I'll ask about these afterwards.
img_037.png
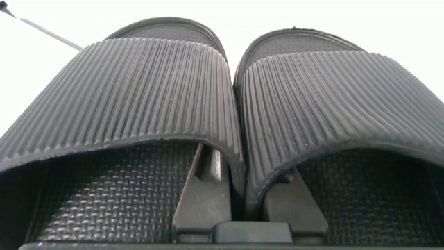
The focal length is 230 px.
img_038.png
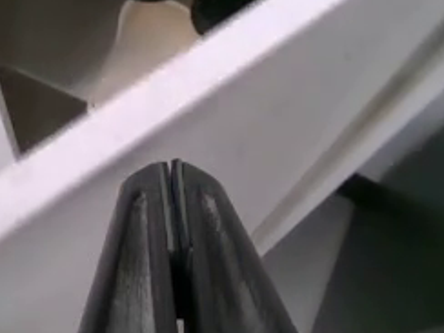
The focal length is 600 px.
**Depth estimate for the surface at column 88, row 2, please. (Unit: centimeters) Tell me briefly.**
About 64.3 centimetres.

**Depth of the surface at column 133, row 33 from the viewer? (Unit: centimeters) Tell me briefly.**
Estimated at 62.4 centimetres.

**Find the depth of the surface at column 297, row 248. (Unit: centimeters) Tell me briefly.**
Roughly 100.9 centimetres.

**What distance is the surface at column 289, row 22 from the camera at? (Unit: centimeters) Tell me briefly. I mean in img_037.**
About 33.7 centimetres.

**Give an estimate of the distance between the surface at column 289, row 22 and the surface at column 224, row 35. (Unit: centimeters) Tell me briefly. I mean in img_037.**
Approximately 10.0 centimetres.

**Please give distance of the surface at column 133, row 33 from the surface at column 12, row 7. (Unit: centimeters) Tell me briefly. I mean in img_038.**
13.9 centimetres

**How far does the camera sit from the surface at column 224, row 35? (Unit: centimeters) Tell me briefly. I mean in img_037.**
About 32.7 centimetres from the camera.

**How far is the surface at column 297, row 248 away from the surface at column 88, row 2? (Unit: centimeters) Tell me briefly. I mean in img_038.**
roughly 55.1 centimetres

